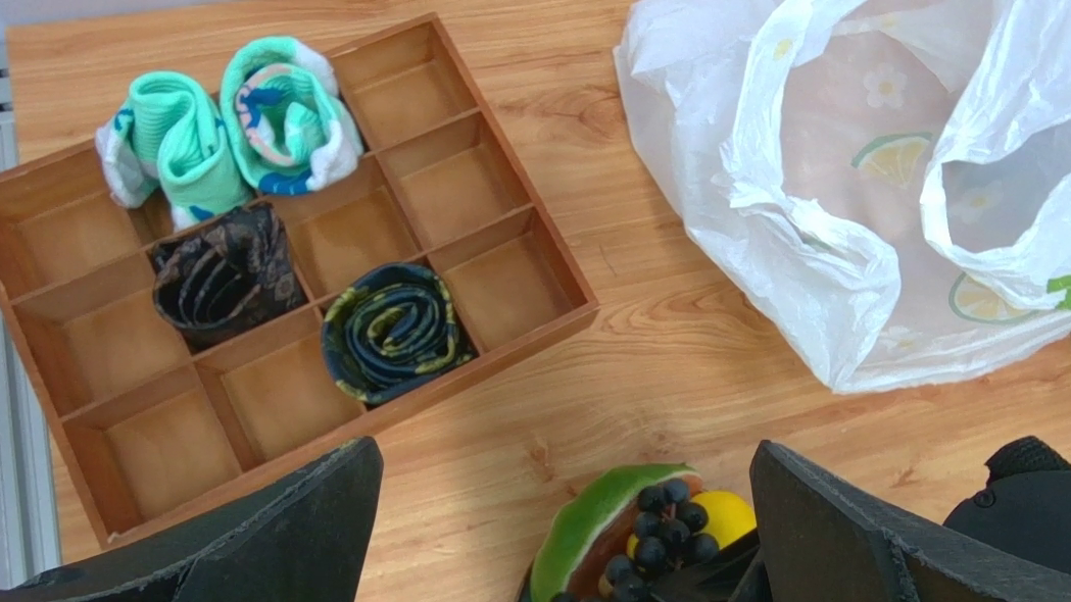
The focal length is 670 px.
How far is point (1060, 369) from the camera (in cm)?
54.7
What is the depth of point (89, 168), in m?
0.461
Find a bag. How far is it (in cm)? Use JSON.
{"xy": [879, 139], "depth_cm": 54.5}
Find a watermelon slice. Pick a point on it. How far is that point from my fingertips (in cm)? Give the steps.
Where the fingertips would meet: pixel (565, 458), depth: about 14.9 cm
Watermelon slice: pixel (597, 516), depth: about 40.8 cm
Ahead = object depth - fingertip depth = 40.8 - 14.9 = 25.9 cm
Right of the fingertips: about 1.9 cm
Down from the fingertips: about 6.9 cm
Straight-line distance = sqrt(ahead^2 + right^2 + down^2) = sqrt(25.9^2 + 1.9^2 + 6.9^2) = 26.9 cm
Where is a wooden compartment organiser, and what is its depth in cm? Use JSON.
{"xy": [185, 427], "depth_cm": 45.4}
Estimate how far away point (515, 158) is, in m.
0.481
